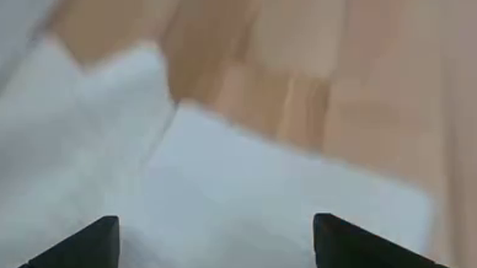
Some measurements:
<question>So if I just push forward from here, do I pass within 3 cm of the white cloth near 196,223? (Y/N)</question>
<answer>Y</answer>
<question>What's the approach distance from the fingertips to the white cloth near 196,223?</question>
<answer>Close to 1.0 in.</answer>
